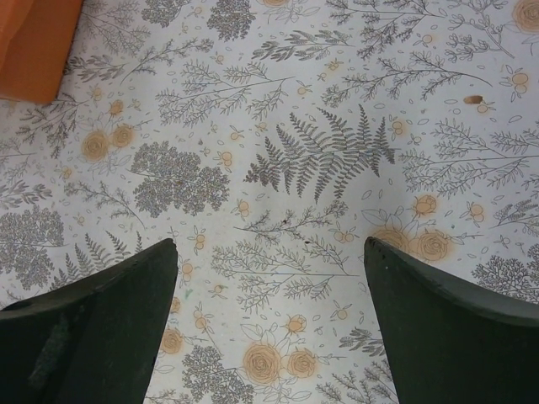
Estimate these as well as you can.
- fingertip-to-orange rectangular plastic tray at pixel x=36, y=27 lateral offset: Left by 26.3 centimetres
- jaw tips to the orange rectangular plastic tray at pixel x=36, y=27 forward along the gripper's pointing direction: 31.0 centimetres
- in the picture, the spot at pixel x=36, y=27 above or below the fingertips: Above
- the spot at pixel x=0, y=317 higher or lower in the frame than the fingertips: Lower
